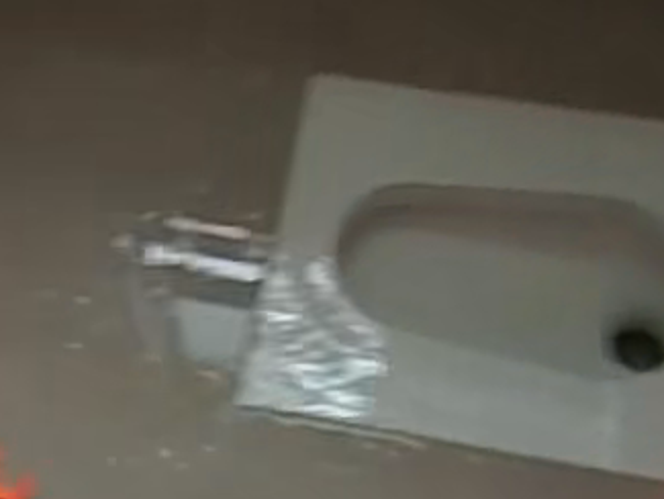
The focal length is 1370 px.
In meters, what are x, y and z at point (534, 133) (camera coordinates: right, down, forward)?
(0.254, -0.146, 1.776)

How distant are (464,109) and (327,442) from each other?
0.495 meters

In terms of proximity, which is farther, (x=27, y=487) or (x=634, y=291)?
(x=634, y=291)

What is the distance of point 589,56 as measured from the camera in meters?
1.807

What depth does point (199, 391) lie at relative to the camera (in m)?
1.573

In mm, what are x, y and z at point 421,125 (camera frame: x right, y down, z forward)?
(114, -158, 1774)

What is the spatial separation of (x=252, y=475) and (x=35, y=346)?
308 millimetres

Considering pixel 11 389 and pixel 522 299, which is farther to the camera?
pixel 522 299

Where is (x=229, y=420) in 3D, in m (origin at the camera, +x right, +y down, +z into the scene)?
(-0.117, 0.195, 1.562)

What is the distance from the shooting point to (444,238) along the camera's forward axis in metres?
1.797

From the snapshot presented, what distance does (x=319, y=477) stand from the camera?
153.6 cm

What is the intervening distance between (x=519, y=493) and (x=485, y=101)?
1.786ft

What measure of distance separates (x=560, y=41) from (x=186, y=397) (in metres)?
0.680

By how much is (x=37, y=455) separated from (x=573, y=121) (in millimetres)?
793

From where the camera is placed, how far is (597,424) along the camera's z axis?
1.663 metres

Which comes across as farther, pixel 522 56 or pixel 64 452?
pixel 522 56

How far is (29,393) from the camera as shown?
1590mm

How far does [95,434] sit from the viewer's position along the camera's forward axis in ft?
5.095

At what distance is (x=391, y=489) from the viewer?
60.29 inches

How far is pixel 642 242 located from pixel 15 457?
803mm

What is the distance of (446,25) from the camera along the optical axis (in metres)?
1.810
